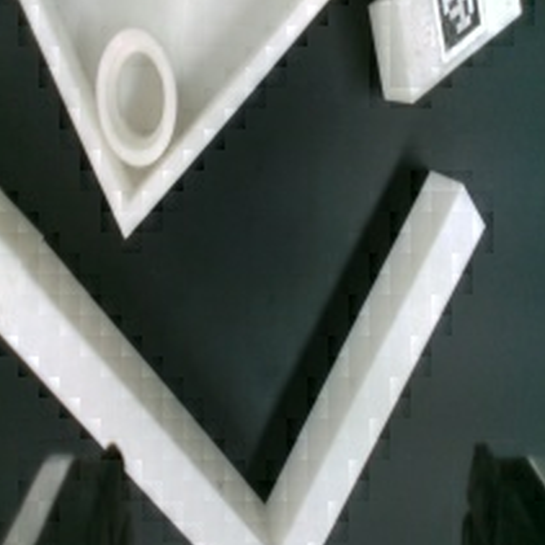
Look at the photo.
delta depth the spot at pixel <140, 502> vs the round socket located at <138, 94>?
35mm
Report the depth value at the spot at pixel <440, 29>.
201mm
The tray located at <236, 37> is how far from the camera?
208mm
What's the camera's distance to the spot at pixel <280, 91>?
217mm
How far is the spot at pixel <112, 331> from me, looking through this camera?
212mm
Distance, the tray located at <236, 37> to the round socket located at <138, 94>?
52mm
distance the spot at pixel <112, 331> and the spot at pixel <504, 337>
243mm
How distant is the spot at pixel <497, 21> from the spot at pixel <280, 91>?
110mm
